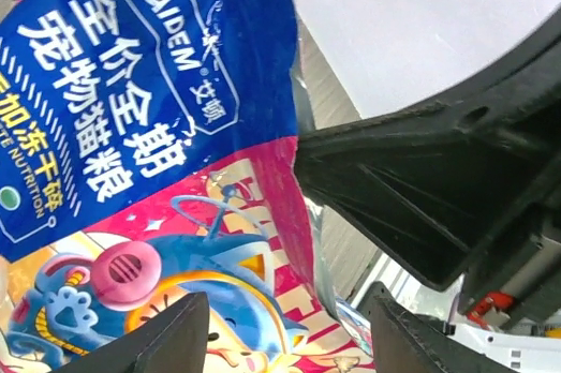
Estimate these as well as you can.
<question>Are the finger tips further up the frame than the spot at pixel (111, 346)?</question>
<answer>Yes</answer>
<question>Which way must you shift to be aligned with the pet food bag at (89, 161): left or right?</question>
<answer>Left</answer>
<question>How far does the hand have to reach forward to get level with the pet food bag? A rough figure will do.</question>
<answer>81mm</answer>
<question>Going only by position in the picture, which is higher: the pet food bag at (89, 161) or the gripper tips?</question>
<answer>The pet food bag at (89, 161)</answer>
